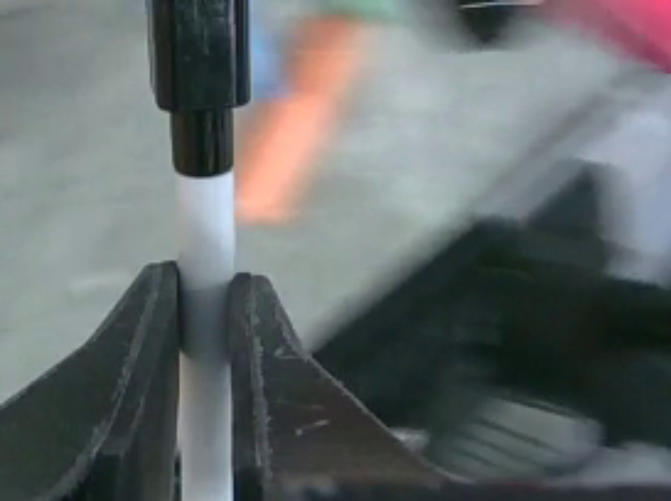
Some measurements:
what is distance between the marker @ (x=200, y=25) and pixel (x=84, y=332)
21.4 centimetres
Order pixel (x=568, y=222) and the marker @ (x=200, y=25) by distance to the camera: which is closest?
the marker @ (x=200, y=25)
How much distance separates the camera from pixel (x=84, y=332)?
31.4 centimetres
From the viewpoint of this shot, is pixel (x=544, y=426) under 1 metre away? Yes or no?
yes
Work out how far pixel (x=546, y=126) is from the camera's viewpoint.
47.8 centimetres
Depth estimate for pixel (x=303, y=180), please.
37.0 centimetres
